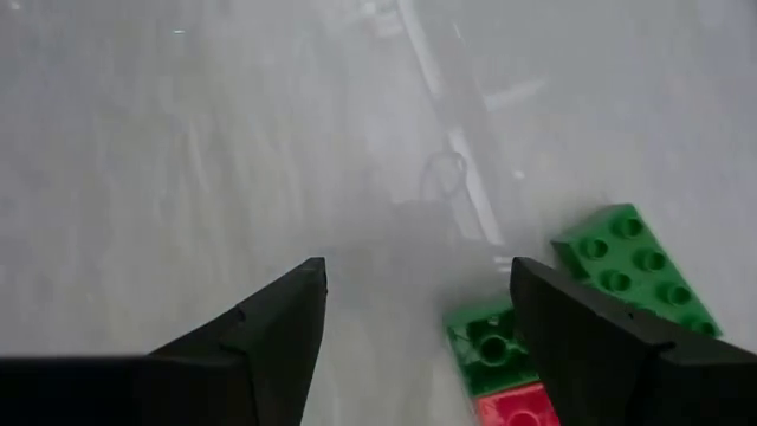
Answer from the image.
[request] What two moves in the plane perpendicular to the gripper's axis would put the TCP in line with the green block at 495,365?
[reply] 37 millimetres right; 58 millimetres down
[request] Am I to the right of the red block at 518,407, meaning I should slide left?
[reply] no
[request] How far off is the green block at 495,365 from whoever took this picture?
[reply] 157 millimetres
[request] How much more forward travel do the fingers need to be level with the red block at 518,407?
[reply] 23 millimetres
